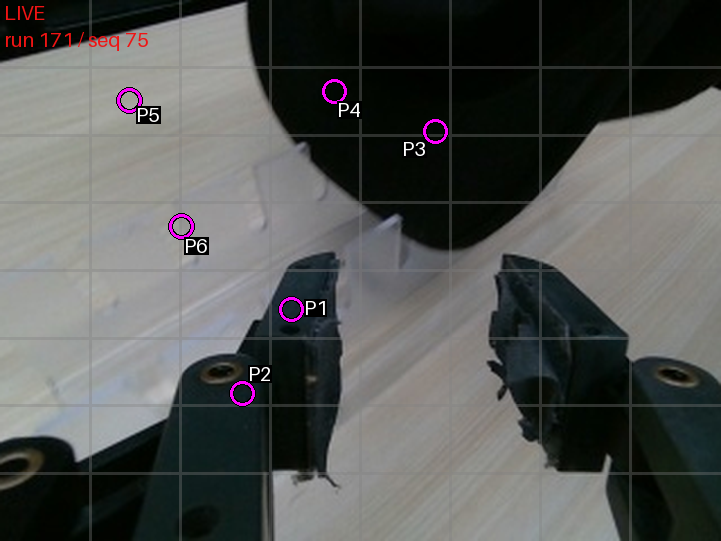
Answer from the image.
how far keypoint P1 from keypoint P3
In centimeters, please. Measured in 3D, the distance from keypoint P1 to keypoint P3 is 12 cm.
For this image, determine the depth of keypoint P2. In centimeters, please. The z-distance from the camera to keypoint P2 is 7 cm.
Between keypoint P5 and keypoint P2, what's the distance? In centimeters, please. Keypoint P5 and keypoint P2 are 37 cm apart.
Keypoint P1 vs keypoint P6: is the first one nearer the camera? yes
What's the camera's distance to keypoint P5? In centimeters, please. Looking through the camera, keypoint P5 is about 38 cm away.
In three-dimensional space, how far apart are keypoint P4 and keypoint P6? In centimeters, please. As the crow flies, keypoint P4 to keypoint P6 is 9 cm.
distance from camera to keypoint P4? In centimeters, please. Keypoint P4 has a depth from the camera of 21 cm.
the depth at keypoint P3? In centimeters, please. The camera sees keypoint P3 at a depth of 18 cm.
